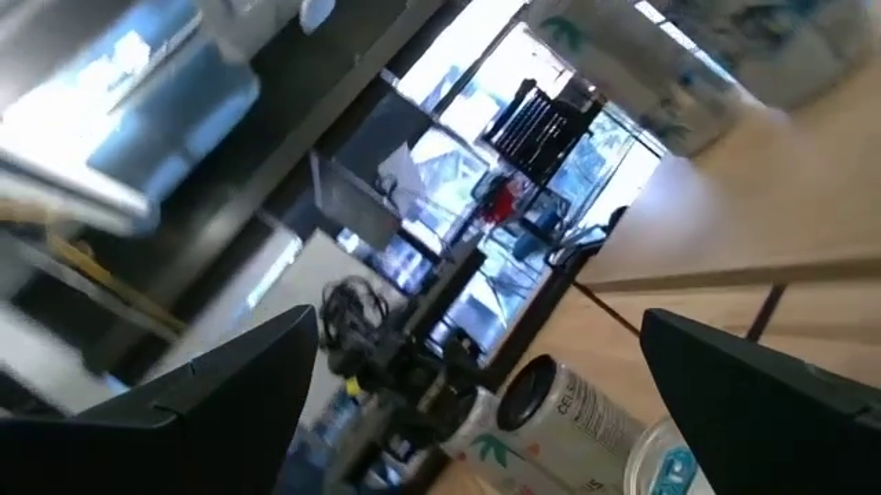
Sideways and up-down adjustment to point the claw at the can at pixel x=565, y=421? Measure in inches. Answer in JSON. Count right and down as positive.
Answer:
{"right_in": 2.1, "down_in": 4.7}
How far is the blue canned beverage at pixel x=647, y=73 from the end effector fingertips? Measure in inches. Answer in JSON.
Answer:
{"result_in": 9.9}
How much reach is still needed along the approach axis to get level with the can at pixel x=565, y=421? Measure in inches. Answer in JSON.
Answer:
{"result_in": 3.9}
